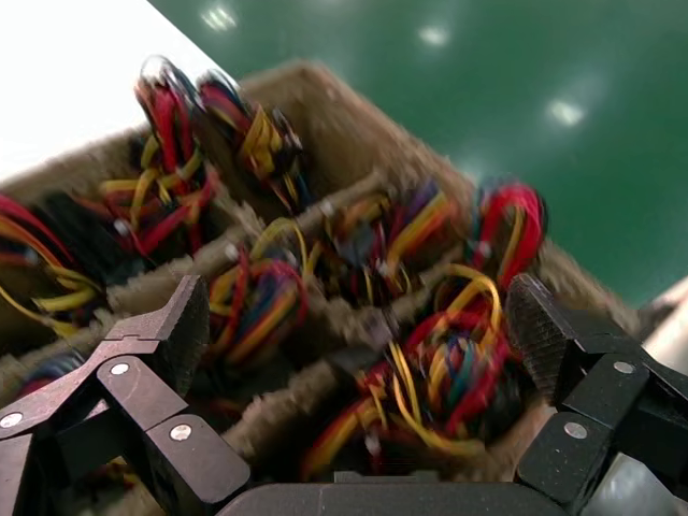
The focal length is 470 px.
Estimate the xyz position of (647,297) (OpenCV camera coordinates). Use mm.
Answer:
(865, 112, 1364)

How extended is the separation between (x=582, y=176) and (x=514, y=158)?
0.766 feet

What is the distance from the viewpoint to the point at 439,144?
1.616 m

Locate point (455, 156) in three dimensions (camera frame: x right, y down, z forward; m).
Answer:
(0.371, -0.341, 1.594)

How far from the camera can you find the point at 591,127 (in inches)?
70.07

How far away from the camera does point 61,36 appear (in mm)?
740

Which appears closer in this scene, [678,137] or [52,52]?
[52,52]

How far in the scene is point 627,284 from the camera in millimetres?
1382

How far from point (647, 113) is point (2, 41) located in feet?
6.866

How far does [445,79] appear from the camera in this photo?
72.54 inches

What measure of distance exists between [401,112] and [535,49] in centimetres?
80.4

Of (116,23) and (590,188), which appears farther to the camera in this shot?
(590,188)

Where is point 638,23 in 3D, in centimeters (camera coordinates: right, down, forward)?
(140.7, -112.7, 230.2)

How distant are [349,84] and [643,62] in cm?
134.7

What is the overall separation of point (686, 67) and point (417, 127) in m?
1.389

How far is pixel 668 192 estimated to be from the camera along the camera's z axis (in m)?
1.631

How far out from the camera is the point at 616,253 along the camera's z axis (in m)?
1.445

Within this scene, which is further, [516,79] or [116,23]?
[516,79]

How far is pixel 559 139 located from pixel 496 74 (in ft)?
1.283

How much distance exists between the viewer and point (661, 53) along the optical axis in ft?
7.093

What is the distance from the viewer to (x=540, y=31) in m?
2.137
